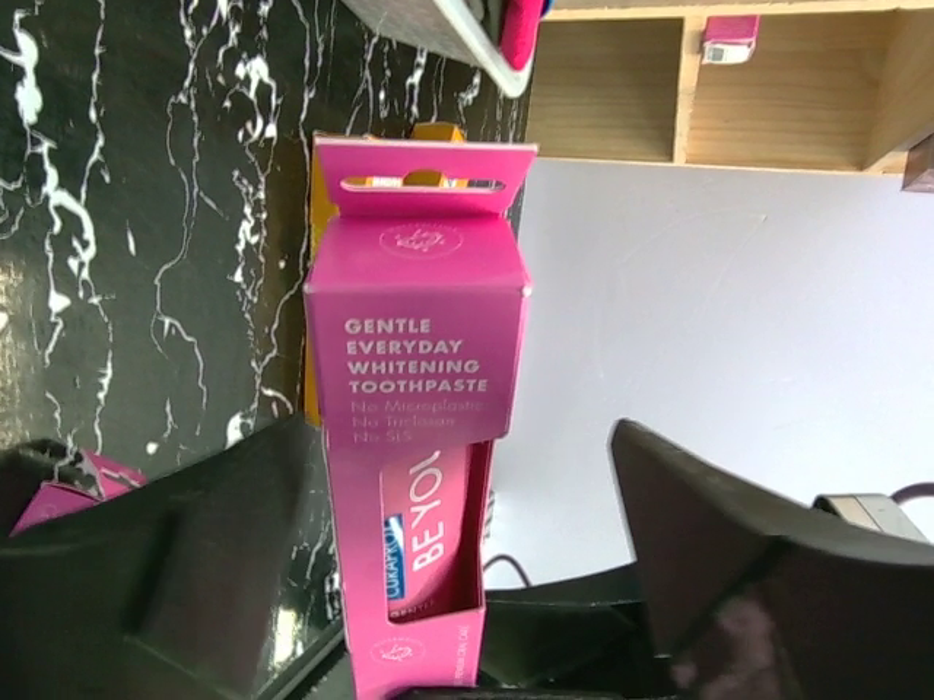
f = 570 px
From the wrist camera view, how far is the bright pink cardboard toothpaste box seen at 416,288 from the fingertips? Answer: 6.1 centimeters
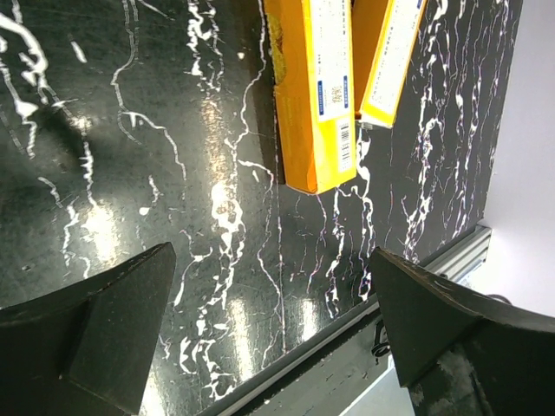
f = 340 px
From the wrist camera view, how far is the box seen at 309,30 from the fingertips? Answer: 15.6 centimeters
